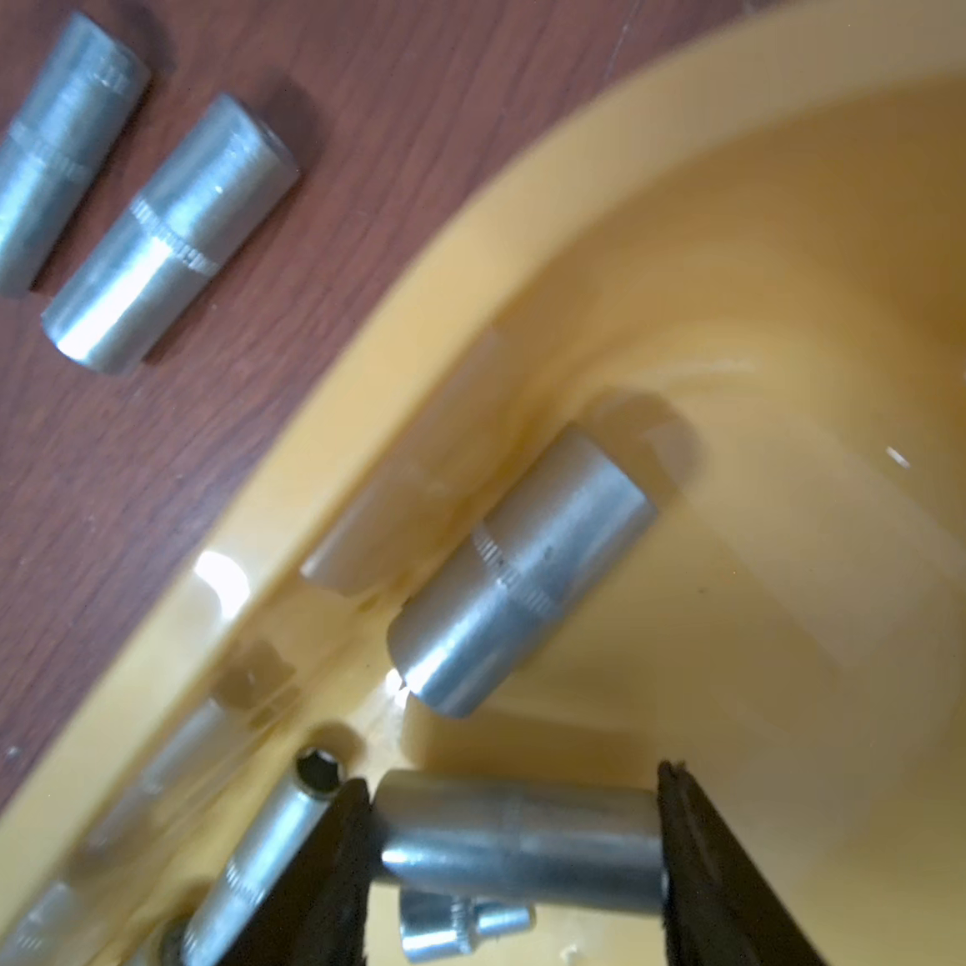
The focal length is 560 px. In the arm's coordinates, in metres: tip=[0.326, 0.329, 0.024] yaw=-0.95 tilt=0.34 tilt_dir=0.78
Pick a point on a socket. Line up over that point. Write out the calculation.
Socket: at (522, 844)
Going straight down, the gripper lands at: (532, 814)
Offset right in the image ≈ -0.001 m
Offset up in the image ≈ 0.002 m
Image right, in the arm's axes = (cos(yaw), sin(yaw)) = (cos(-0.95), sin(-0.95)) = (0.582, -0.813)
Image up, in the arm's axes = (-sin(yaw), cos(yaw)) = (0.813, 0.582)
Move = offset right · image right + offset up · image up = -0.001 · (0.582, -0.813) + 0.002 · (0.813, 0.582) = (0.001, 0.002) m
Goal = tip + move = (0.326, 0.329) + (0.001, 0.002) = (0.327, 0.331) m
Distance to move = √(0.001² + 0.002²) = 0.002 m
Lined up before the move (within 0.02 m)? 0.002 < 0.02, so yes
